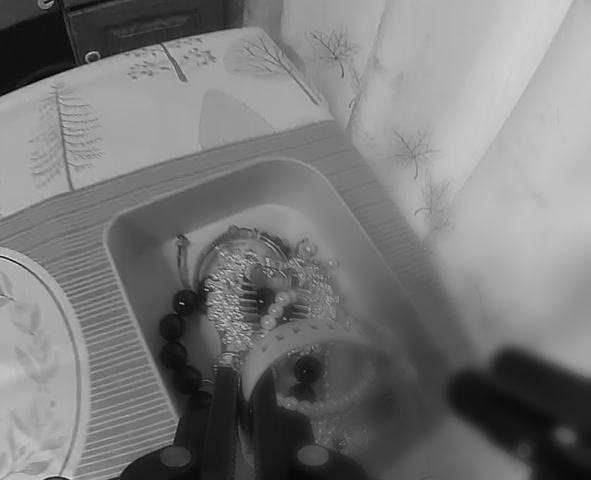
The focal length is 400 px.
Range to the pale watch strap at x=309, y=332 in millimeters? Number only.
126
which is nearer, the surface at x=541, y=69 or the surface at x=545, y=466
surface at x=545, y=466
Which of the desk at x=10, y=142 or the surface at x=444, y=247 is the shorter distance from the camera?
desk at x=10, y=142
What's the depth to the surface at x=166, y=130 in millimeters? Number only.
292
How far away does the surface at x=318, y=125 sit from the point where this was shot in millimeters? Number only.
316
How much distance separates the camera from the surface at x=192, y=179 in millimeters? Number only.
270
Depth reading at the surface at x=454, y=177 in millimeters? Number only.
429
